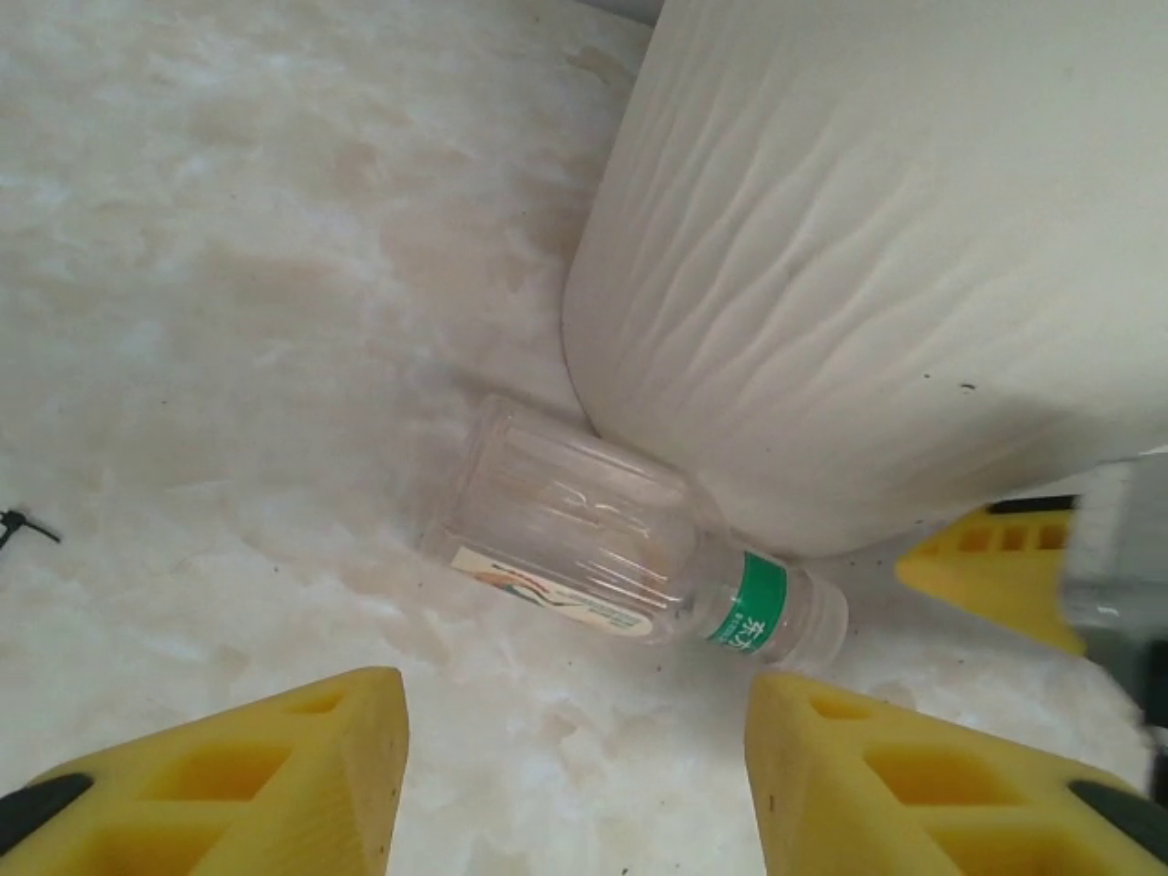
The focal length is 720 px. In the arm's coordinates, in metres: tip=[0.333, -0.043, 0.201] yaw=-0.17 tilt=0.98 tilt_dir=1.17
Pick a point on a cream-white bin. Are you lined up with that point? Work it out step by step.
Cream-white bin: at (876, 274)
Spot straight below the gripper: (402, 778)
Offset right in the image ≈ 0.081 m
Offset up in the image ≈ 0.105 m
Image right, in the arm's axes = (cos(yaw), sin(yaw)) = (cos(-0.17), sin(-0.17)) = (0.986, -0.169)
Image up, in the arm's axes = (-sin(yaw), cos(yaw)) = (0.169, 0.986)
Move = offset right * image right + offset up * image up = 0.081 * (0.986, -0.169) + 0.105 * (0.169, 0.986) = (0.098, 0.090) m
New position = tip + move = (0.333, -0.043) + (0.098, 0.090) = (0.431, 0.047) m
Distance to move = sqrt(0.098^2 + 0.090^2) = 0.133 m
Lined up (within 0.02 m)? 0.133 >= 0.02, so no
